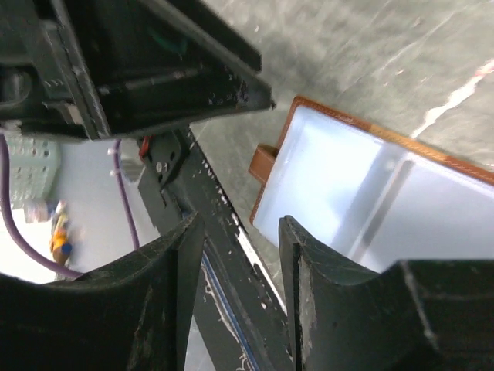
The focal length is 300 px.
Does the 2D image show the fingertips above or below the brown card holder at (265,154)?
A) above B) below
B)

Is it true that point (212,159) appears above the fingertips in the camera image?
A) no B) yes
B)

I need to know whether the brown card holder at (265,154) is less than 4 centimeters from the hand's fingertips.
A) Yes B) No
B)

